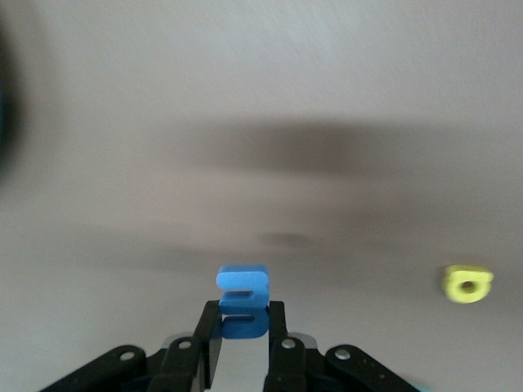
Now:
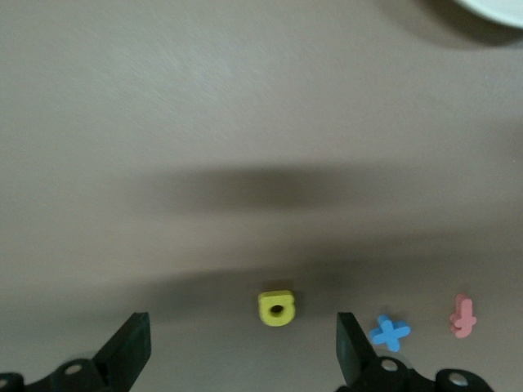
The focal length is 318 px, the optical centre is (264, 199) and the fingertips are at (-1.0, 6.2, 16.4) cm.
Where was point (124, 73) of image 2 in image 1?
out of view
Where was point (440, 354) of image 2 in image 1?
out of view
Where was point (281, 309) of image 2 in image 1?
[471, 286]
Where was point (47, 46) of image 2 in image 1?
out of view
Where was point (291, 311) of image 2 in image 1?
[484, 291]
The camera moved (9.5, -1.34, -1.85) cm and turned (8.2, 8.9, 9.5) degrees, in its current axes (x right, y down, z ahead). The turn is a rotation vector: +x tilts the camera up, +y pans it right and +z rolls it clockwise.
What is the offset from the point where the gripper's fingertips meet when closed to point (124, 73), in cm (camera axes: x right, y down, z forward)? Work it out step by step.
Same point in image 1: out of view, so can't triangulate
Depth by eye ≈ 19.3 cm
Right of the camera ≈ -8.6 cm
Down from the camera ≈ -7.8 cm
Offset = (right, down, depth) − fingertips = (-8.6, -7.8, 19.3) − (-1.0, 6.2, 16.4) = (-7.6, -14.0, 2.9) cm
Between the fingers? no
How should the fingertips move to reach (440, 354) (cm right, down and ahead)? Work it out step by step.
Same point in image 1: out of view, so can't triangulate
Depth by eye ≈ 25.5 cm
Right of the camera ≈ 14.4 cm
Down from the camera ≈ 12.6 cm
Offset = (right, down, depth) − fingertips = (14.4, 12.6, 25.5) − (-1.0, 6.2, 16.4) = (15.4, 6.4, 9.1) cm
Between the fingers? no
